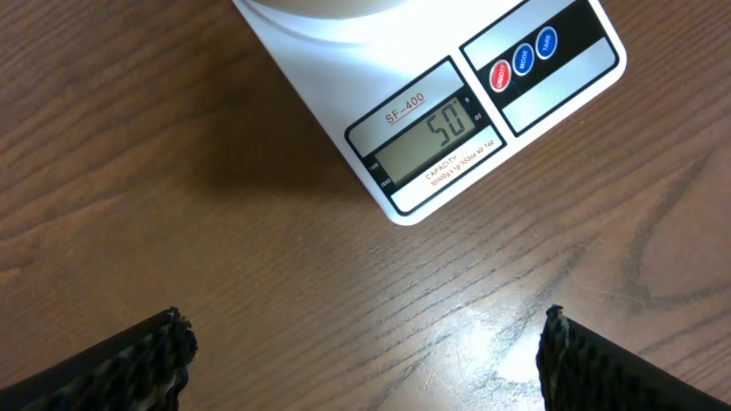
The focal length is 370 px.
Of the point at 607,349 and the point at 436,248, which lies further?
the point at 436,248

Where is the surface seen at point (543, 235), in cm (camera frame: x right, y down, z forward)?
(10.1, 1.7, 21.3)

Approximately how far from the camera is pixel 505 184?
0.212m

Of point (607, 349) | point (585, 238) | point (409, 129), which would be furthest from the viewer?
point (585, 238)

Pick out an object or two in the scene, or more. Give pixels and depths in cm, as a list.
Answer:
- scale (343, 80): 18.7 cm

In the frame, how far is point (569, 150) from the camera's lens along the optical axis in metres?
0.210

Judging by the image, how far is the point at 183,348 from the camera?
0.096 metres

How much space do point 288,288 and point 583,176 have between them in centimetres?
18.2

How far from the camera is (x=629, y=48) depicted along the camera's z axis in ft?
0.681

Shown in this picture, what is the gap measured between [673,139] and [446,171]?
0.444 ft

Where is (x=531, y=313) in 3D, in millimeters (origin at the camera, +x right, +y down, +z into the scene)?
(95, 62, 215)

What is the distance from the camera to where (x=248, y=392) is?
8.63 inches

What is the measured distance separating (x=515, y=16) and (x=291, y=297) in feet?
0.636

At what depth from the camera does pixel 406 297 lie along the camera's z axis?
0.708 ft

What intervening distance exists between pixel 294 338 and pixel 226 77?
6.18 inches

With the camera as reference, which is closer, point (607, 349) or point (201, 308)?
point (607, 349)

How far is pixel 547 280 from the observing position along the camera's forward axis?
0.214m

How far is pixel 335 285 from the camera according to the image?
0.216m
